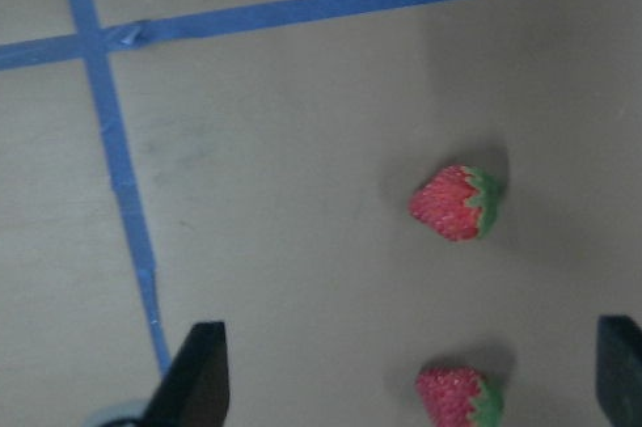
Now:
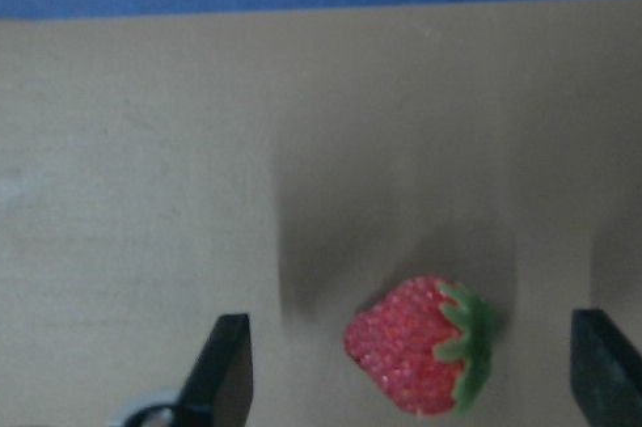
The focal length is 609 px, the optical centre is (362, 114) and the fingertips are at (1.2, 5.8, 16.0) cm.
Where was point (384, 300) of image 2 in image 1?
[432, 181]
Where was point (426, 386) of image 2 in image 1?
[462, 222]
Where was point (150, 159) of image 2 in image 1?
[282, 115]
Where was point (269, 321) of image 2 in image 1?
[362, 205]
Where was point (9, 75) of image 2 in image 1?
[191, 72]
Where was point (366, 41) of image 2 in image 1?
[406, 28]
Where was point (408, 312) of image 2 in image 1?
[447, 184]
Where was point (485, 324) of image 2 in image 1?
[492, 188]
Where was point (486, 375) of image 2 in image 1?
[495, 215]
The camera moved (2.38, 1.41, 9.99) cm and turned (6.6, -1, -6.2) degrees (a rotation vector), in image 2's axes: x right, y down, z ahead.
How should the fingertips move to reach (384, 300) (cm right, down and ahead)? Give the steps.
Match in image 1: (432, 181)
Lens distortion: small
With the camera's turn undone = (432, 181) rotated by (-6.6, 1, 6.2) degrees = (433, 261)
Shift in x = 433 - 384 = 49 px
Pixels from centre = 433 - 362 = 71 px
Depth = (focal length * move right - pixels from centre * move ahead) / shift = (609 * 2.38 - 71 * 9.99) / 49 = (1449.42 - 709.29) / 49 = 740.13 / 49 = 15.1 cm
Right of the camera = (x - centre x) * depth / focal length = (384 - 362) * 15.1 / 609 = 0.5 cm
Down from the camera = (y - centre y) * depth / focal length = (300 - 114) * 15.1 / 609 = 4.6 cm
From the fingertips = (right, down, depth) - fingertips = (0.5, 4.6, 15.1) - (1.2, 5.8, 16.0) = (-0.7, -1.2, -0.9) cm
Between the fingers? maybe
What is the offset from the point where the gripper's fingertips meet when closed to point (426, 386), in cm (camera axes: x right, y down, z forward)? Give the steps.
Match in image 1: (462, 222)
Lens distortion: small
With the camera's turn undone = (462, 222) rotated by (-6.6, 1, 6.2) degrees = (459, 308)
Shift in y = 308 - 386 = -78 px
Pixels from centre = 308 - 114 = 194 px
Depth = (focal length * move down - pixels from centre * move ahead) / shift = (609 * 1.41 - 194 * 9.99) / (-78) = (858.69 - 1938.06) / (-78) = -1079.37 / (-78) = 13.8 cm
Right of the camera = (x - centre x) * depth / focal length = (426 - 362) * 13.8 / 609 = 1.5 cm
Down from the camera = (y - centre y) * depth / focal length = (386 - 114) * 13.8 / 609 = 6.2 cm
From the fingertips = (right, down, depth) - fingertips = (1.5, 6.2, 13.8) - (1.2, 5.8, 16.0) = (0.3, 0.4, -2.2) cm
Between the fingers? yes
